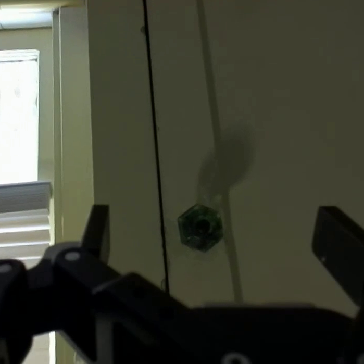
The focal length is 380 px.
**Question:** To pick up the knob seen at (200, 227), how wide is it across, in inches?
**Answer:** approximately 1.1 inches

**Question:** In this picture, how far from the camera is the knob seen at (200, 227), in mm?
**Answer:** approximately 234 millimetres

